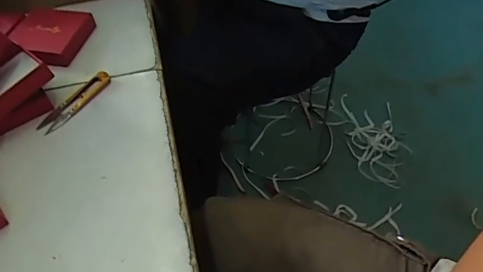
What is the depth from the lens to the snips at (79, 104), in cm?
45.6
